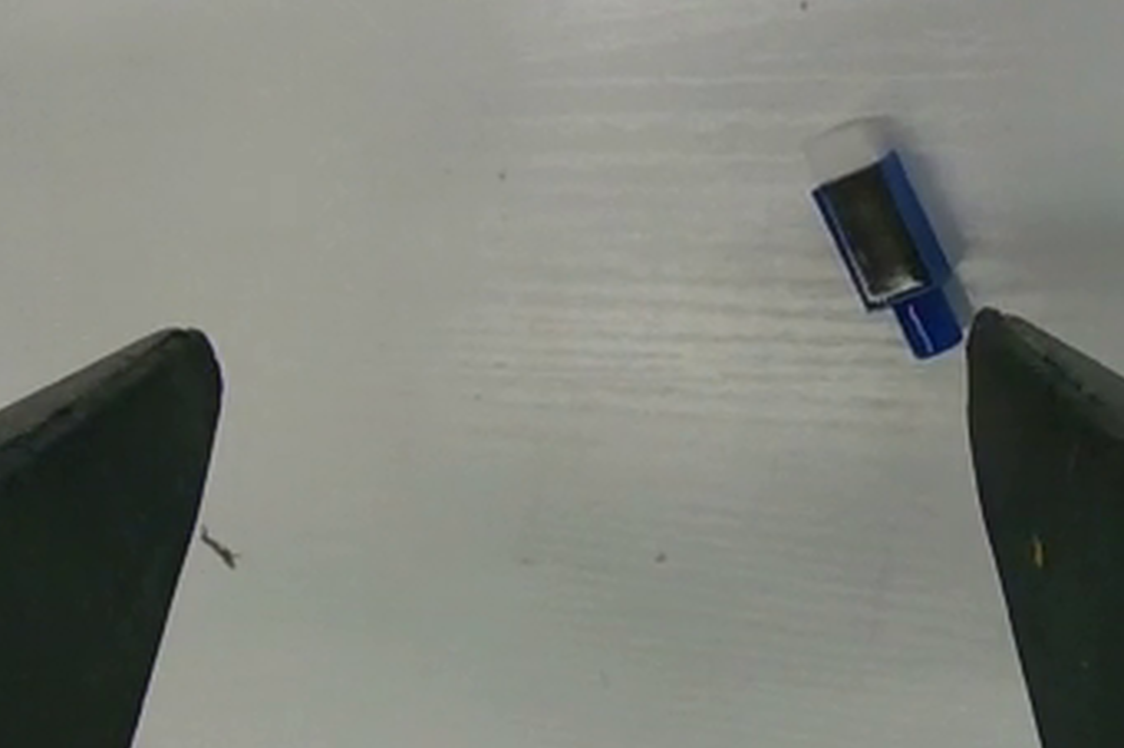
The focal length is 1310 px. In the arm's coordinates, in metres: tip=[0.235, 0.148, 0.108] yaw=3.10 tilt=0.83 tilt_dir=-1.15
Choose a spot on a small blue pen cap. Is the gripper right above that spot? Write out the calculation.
Small blue pen cap: at (865, 192)
Spot straight below the gripper: (816, 226)
Gap right in the image ≈ 0.012 m
Gap up in the image ≈ 0.008 m
Image right, in the arm's axes = (cos(yaw), sin(yaw)) = (cos(3.10), sin(3.10)) = (-0.999, 0.042)
Image up, in the arm's axes = (-sin(yaw), cos(yaw)) = (-0.042, -0.999)
Move = gap right × image right + gap up × image up = 0.012 × (-0.999, 0.042) + 0.008 × (-0.042, -0.999) = (-0.012, -0.007) m
Target = tip + move = (0.235, 0.148) + (-0.012, -0.007) = (0.223, 0.141) m
Length of the move = √((-0.012)² + (-0.007)²) = 0.014 m
Lined up (within 0.02 m)? 0.014 < 0.02, so yes
